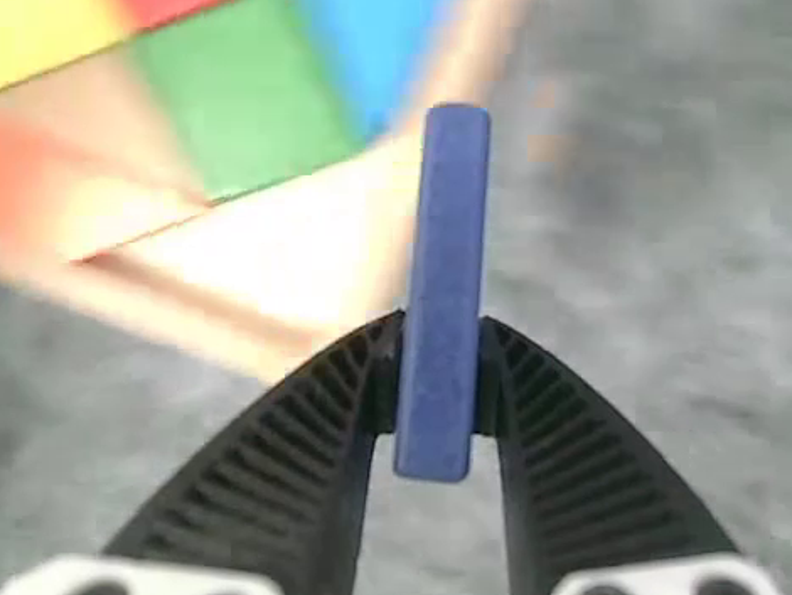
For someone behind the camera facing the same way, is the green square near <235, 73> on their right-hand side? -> No
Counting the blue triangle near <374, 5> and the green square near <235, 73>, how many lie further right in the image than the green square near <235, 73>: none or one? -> One
